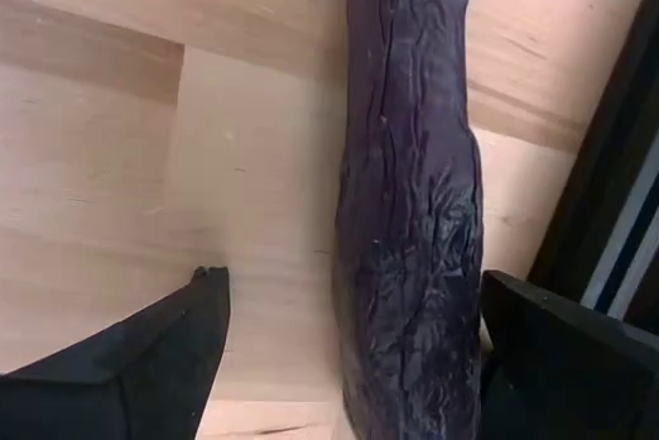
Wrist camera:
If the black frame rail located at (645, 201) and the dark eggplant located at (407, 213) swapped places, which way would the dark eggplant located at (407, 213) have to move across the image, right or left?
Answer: Right.
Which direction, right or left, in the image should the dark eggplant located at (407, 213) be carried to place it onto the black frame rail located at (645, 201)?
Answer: Right.
